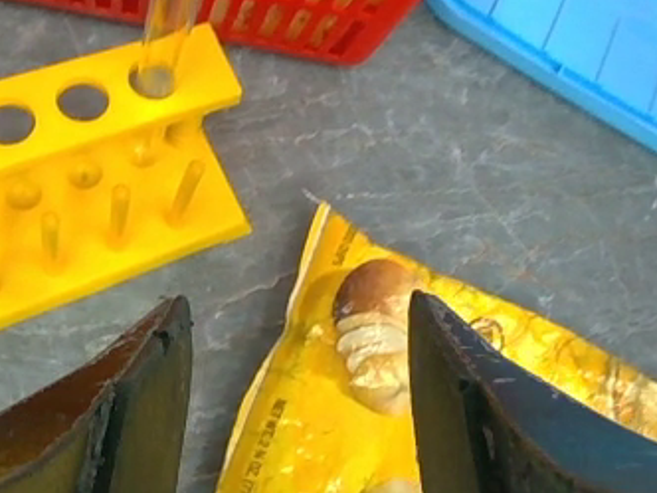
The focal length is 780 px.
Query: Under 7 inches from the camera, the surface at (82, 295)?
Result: No
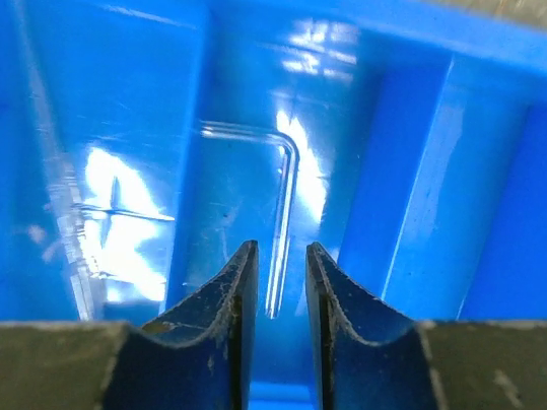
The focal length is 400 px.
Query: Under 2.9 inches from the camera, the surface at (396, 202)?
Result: No
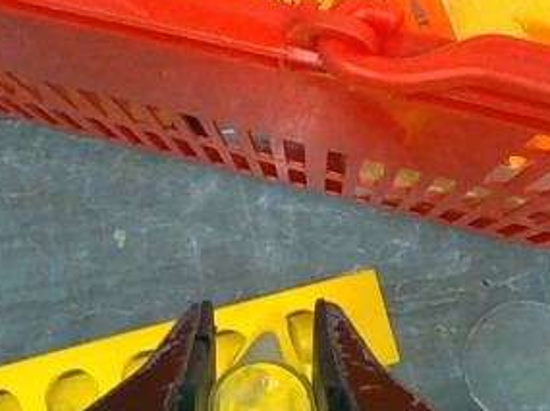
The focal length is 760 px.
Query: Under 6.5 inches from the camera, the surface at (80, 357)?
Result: No
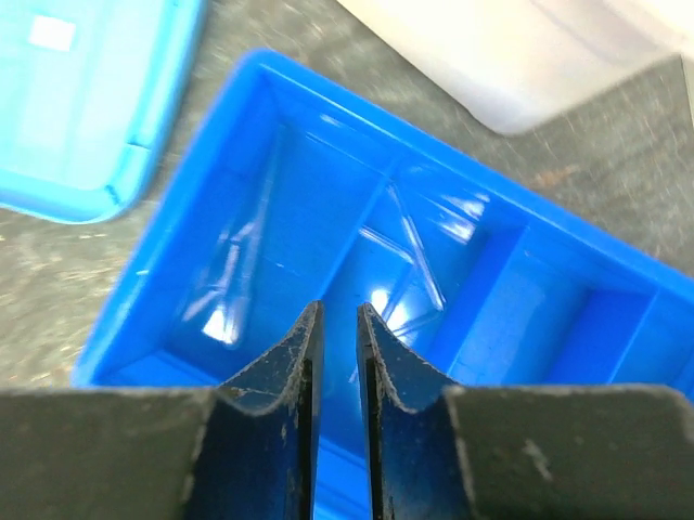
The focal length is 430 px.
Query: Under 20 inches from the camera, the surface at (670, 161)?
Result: Yes
